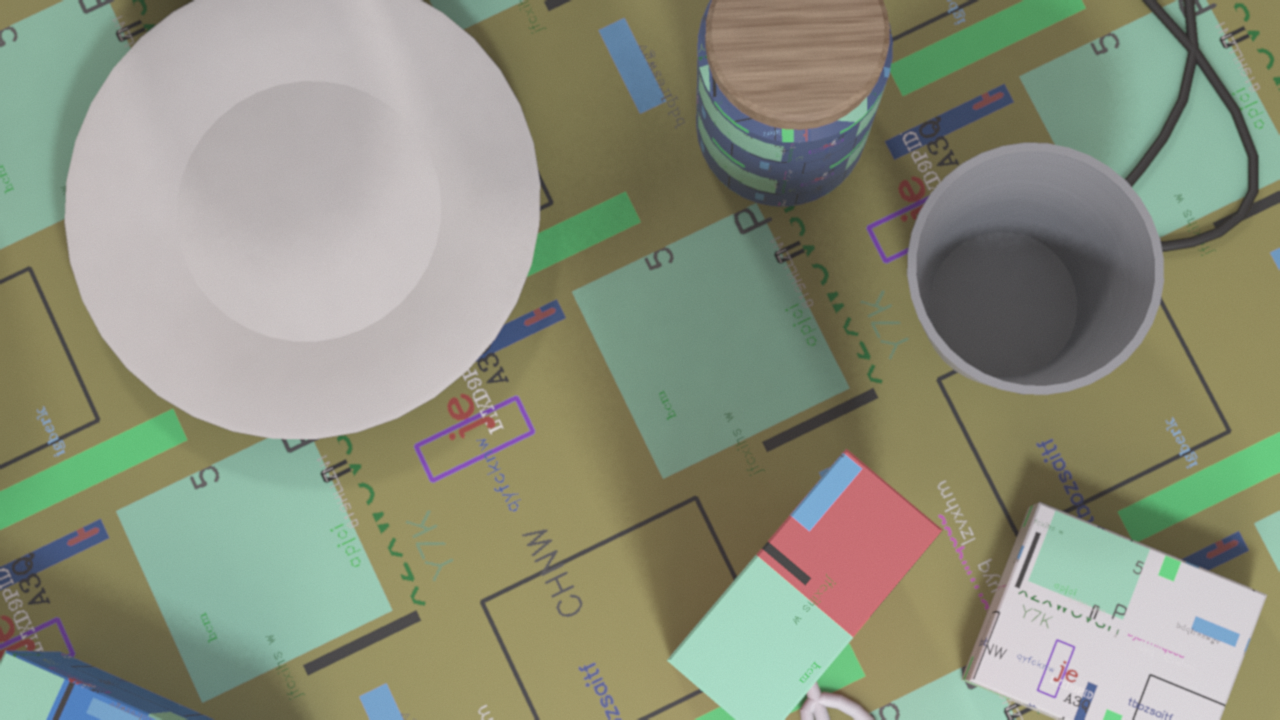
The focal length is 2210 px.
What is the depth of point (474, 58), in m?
0.86
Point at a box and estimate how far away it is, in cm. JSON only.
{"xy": [805, 593], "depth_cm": 66.4}
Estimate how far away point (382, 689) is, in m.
0.84
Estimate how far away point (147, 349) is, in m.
0.84
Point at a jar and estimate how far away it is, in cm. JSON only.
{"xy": [789, 93], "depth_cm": 73.5}
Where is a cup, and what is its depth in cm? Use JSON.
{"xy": [1035, 269], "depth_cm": 85.5}
